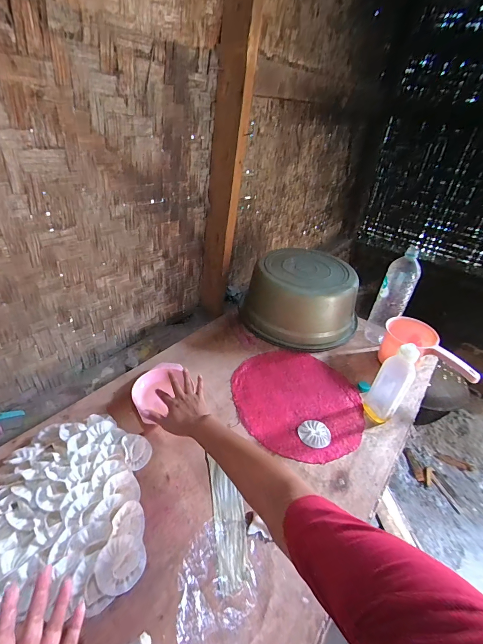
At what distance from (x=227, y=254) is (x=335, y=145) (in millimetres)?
932

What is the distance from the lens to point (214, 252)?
42.73 inches

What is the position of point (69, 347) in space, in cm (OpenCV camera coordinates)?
(-48.7, 7.1, 87.8)

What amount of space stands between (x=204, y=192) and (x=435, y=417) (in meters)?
1.62

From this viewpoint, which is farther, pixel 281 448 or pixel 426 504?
pixel 426 504

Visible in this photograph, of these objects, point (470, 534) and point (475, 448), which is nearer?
point (470, 534)

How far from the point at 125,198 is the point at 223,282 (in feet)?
1.43

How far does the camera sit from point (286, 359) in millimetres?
932

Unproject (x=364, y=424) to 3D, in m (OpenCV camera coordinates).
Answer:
(0.302, 0.252, 0.764)

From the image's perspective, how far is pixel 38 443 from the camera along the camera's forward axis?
62.6cm

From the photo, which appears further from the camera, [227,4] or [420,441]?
[420,441]

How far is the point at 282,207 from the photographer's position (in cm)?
139.6

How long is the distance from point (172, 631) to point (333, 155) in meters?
1.79

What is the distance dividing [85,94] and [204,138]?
34.7 centimetres

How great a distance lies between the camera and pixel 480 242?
5.733 ft

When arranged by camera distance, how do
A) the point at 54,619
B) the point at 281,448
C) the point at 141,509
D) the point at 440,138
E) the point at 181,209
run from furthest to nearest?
the point at 440,138 > the point at 181,209 > the point at 281,448 > the point at 141,509 > the point at 54,619

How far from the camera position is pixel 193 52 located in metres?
0.75

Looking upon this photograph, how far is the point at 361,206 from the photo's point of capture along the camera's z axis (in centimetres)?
204.9

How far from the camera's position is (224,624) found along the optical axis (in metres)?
0.45

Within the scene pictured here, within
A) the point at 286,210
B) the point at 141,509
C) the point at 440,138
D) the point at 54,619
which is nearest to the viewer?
the point at 54,619

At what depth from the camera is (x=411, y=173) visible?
1809 mm

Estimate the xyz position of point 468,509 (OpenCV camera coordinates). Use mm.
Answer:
(1129, 934, 1547)

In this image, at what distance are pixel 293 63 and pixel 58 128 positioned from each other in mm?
829
